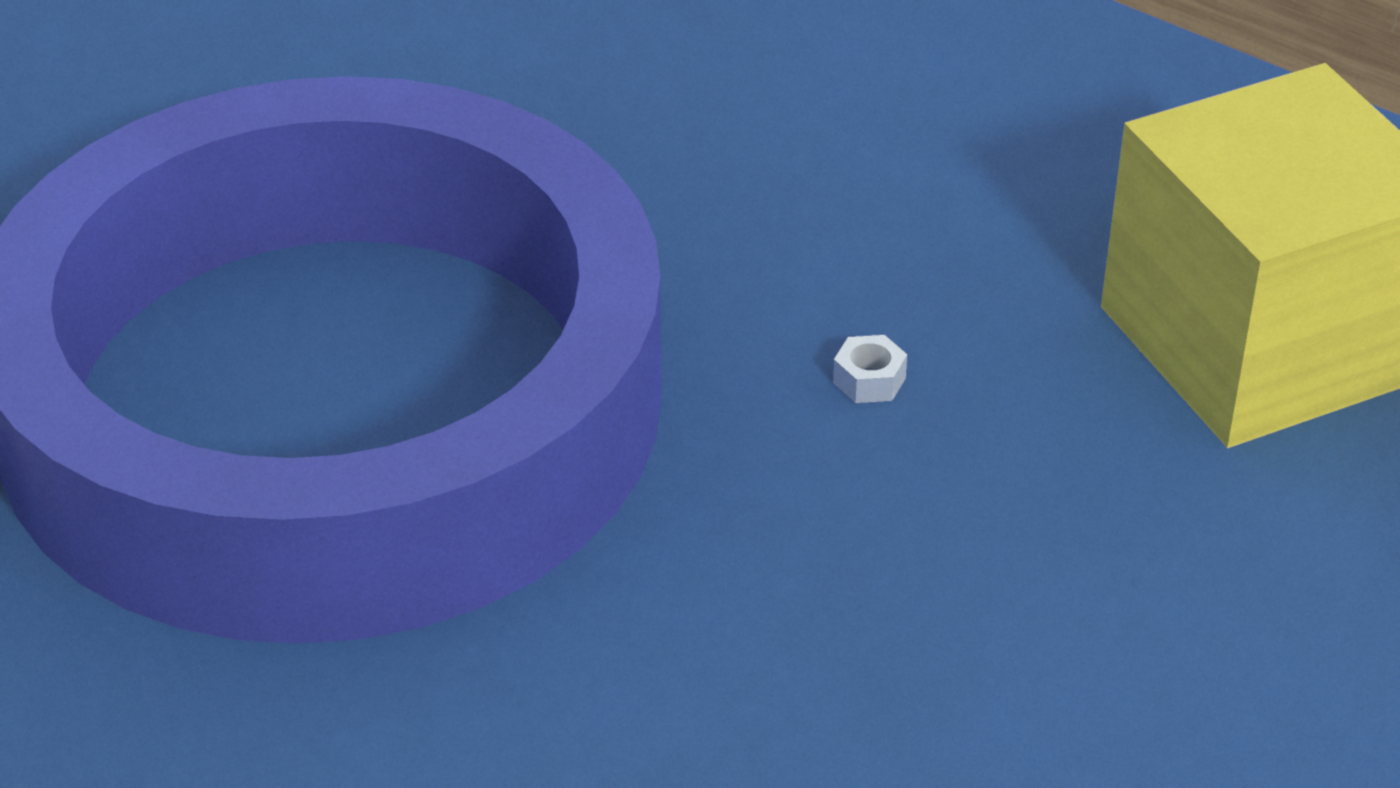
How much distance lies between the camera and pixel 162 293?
43.7cm

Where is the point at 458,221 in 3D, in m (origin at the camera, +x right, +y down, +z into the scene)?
(-0.038, -0.027, 0.439)

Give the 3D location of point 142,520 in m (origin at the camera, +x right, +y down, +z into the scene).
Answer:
(-0.075, 0.017, 0.371)

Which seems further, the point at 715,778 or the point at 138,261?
the point at 138,261

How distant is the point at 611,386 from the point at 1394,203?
0.115 m

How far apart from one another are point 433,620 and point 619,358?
0.045 m

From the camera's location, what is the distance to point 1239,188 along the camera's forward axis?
1.311ft

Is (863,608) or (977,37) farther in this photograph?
(977,37)

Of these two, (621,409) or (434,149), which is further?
(434,149)

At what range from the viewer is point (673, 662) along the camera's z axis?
379 millimetres

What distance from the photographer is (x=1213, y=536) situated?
39.8 cm

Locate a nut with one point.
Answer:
(870, 358)

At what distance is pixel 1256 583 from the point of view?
1.282 feet

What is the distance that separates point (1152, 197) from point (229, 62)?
0.168 metres

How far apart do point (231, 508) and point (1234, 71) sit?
0.205 metres

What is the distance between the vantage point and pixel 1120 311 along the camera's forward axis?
0.430 metres

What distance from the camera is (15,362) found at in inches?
15.31

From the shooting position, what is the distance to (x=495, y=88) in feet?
1.568
